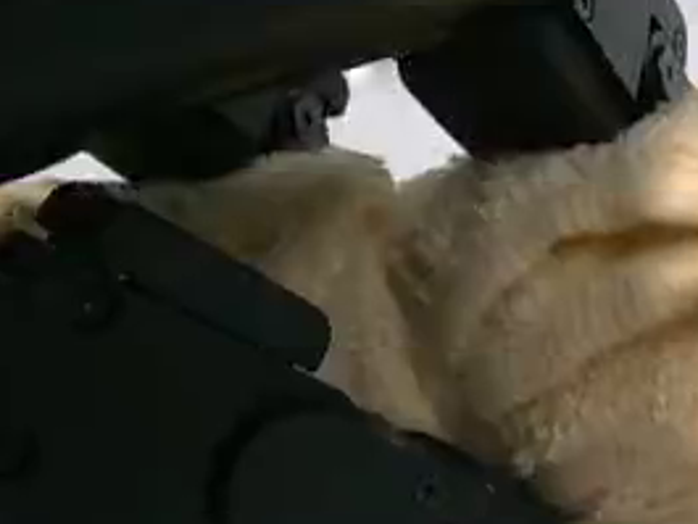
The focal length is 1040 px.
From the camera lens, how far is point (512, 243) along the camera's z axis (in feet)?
0.377

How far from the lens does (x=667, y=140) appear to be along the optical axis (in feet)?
0.372

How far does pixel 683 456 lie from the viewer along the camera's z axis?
113 mm

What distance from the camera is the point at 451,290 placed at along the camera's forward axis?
11.9 centimetres

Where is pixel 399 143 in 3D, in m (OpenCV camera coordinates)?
(0.014, -0.032, 0.279)

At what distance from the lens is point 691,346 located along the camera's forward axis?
0.111m

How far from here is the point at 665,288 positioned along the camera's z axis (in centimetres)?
10.8

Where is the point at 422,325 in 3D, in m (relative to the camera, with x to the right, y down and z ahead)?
(0.009, 0.007, 0.121)

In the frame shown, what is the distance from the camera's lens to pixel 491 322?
0.384 feet

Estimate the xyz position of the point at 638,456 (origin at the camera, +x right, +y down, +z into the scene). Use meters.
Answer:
(0.033, 0.022, 0.116)

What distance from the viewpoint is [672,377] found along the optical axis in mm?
112

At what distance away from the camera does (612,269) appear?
0.111 m
